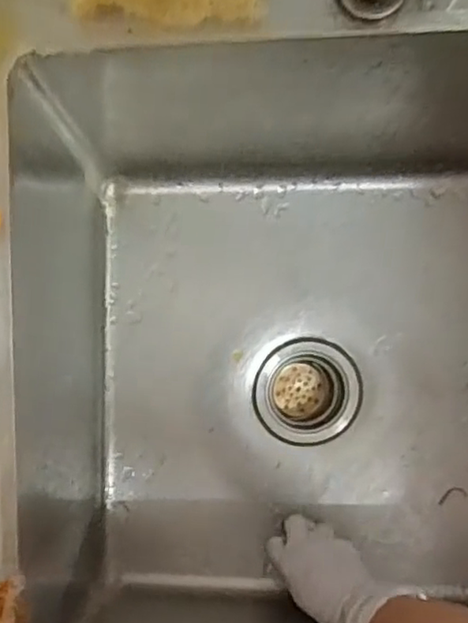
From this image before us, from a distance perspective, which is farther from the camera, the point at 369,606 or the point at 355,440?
the point at 355,440

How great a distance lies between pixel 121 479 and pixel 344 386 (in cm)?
26.7

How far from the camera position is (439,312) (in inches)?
27.44

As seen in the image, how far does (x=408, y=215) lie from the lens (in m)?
0.70

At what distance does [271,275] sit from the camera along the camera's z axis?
0.69m

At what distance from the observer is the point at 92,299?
25.89 inches

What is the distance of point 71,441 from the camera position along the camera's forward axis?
0.60m

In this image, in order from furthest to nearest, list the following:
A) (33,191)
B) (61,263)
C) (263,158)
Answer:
(263,158) > (61,263) > (33,191)

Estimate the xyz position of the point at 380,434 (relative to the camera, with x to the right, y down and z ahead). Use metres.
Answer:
(0.158, 0.138, 0.691)

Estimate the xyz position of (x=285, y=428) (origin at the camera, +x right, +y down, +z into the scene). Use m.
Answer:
(0.056, 0.132, 0.689)

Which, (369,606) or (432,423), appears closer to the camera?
(369,606)

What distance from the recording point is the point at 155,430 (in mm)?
685

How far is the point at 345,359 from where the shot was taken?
0.69 metres

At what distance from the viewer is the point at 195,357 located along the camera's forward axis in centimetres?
69.3

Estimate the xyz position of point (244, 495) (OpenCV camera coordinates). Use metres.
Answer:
(0.012, 0.207, 0.679)

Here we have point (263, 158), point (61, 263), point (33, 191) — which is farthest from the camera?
point (263, 158)

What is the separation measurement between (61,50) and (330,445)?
1.512 feet

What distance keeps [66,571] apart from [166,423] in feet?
0.70

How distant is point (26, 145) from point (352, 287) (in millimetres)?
378

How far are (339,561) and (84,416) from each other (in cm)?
29.8

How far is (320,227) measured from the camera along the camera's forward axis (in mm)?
697

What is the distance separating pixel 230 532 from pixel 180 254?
0.31 m
